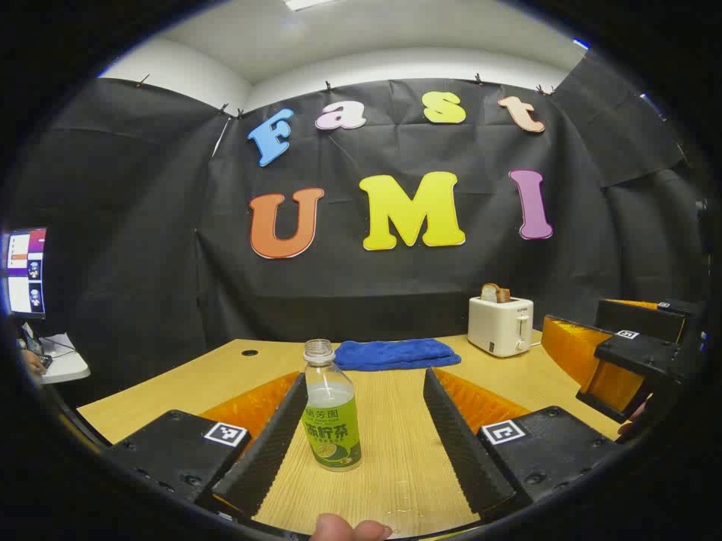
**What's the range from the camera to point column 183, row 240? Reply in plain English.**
That's 0.74 m.

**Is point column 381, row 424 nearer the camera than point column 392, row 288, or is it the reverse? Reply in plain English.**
Point column 381, row 424.

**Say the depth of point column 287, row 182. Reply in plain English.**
0.81 m.

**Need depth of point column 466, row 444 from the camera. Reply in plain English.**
That's 0.06 m.

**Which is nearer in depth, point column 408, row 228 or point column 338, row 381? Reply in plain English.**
Point column 338, row 381 is closer.

